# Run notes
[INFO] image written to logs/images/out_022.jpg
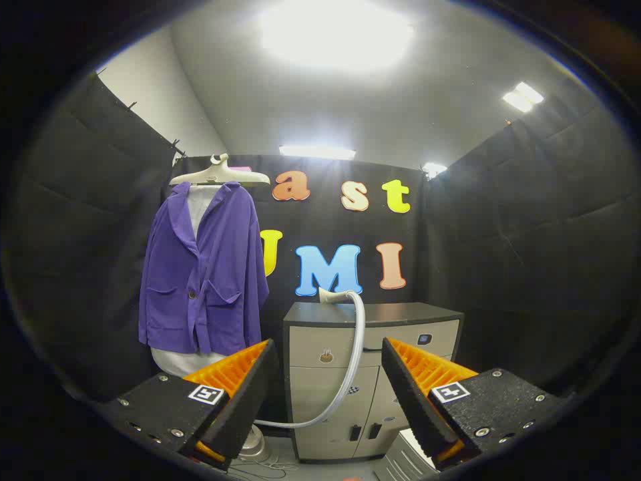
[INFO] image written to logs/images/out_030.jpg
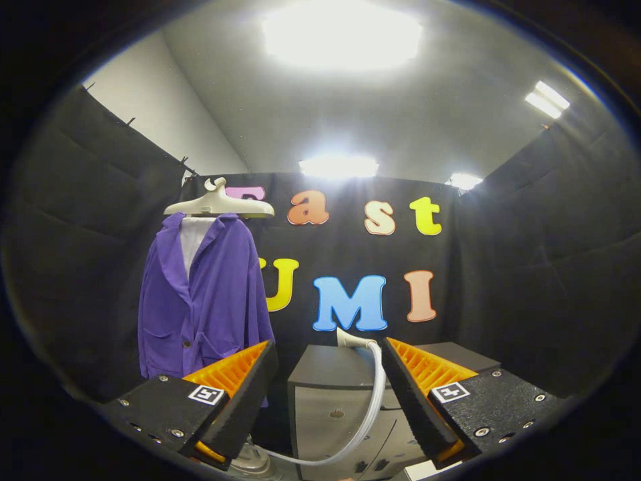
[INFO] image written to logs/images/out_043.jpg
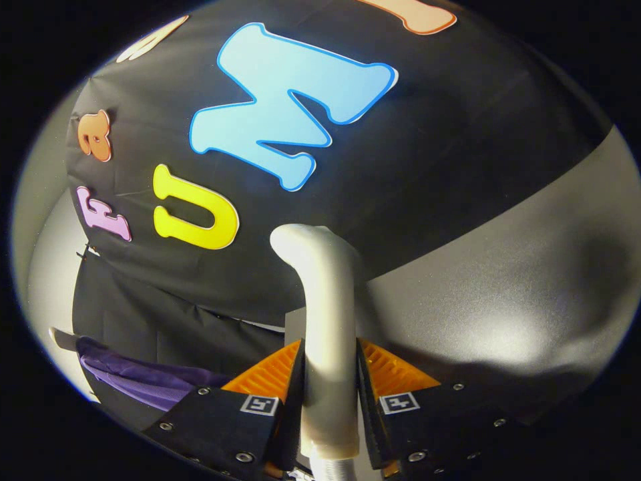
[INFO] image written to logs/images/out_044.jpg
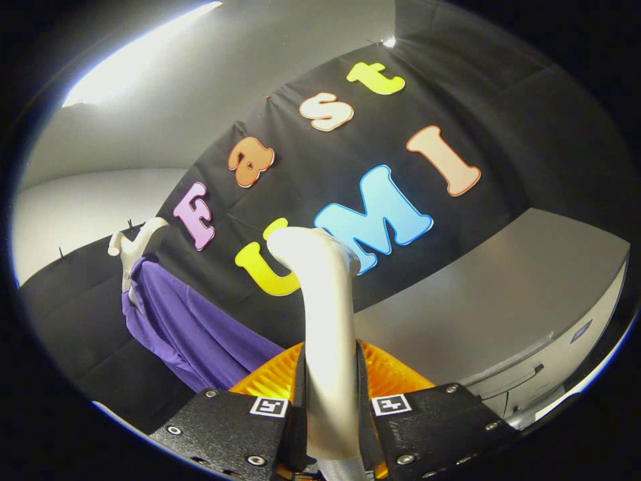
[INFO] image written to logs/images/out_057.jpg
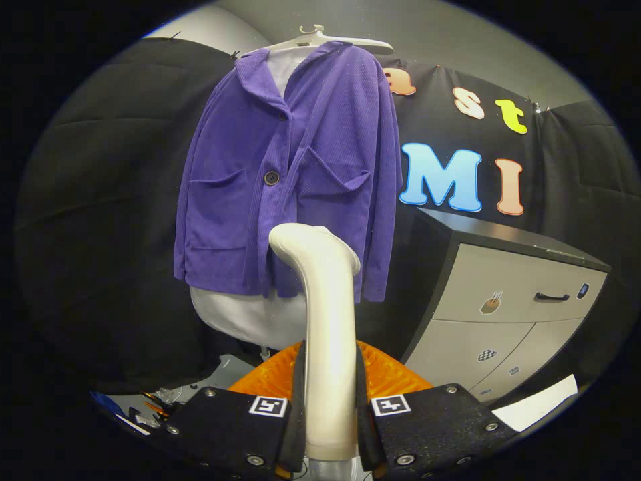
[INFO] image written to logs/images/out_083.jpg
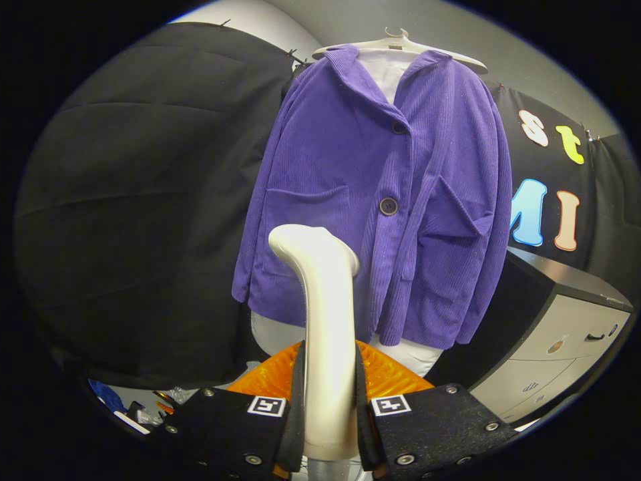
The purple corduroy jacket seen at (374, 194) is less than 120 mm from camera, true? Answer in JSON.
{"value": false}
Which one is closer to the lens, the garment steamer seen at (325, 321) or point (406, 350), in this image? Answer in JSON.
{"value": "garment steamer seen at (325, 321)"}
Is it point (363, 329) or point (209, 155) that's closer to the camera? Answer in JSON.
{"value": "point (363, 329)"}
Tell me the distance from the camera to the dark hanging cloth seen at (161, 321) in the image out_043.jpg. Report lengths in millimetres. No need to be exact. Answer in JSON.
{"value_mm": 820}
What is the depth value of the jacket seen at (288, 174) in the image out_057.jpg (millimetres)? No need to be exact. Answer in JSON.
{"value_mm": 273}
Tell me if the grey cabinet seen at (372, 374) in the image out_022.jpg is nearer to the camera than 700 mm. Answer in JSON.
{"value": true}
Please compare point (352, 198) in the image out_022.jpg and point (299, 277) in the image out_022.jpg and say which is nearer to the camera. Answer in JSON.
{"value": "point (299, 277) in the image out_022.jpg"}
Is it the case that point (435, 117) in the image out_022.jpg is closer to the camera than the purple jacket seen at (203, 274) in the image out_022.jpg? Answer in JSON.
{"value": false}
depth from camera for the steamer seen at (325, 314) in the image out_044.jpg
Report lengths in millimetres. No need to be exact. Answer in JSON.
{"value_mm": 116}
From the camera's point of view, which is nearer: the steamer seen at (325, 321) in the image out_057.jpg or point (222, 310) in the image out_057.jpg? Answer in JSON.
{"value": "steamer seen at (325, 321) in the image out_057.jpg"}
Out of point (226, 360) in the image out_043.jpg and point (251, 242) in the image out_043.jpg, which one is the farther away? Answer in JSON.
{"value": "point (226, 360) in the image out_043.jpg"}
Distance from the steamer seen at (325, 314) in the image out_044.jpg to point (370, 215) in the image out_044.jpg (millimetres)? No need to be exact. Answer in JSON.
{"value_mm": 663}
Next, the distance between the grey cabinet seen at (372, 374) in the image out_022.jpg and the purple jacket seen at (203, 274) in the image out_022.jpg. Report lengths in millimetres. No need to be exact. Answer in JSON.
{"value_mm": 554}
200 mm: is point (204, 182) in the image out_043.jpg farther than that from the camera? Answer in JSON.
{"value": true}
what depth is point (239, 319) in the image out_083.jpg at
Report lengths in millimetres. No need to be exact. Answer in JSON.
{"value_mm": 902}
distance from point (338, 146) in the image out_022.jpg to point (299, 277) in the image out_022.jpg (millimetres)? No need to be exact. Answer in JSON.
{"value_mm": 2641}
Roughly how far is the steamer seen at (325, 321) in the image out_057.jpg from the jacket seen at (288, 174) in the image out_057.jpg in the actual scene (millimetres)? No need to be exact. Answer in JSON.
{"value_mm": 224}
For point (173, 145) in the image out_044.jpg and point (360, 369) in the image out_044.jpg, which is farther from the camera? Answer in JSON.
{"value": "point (173, 145) in the image out_044.jpg"}
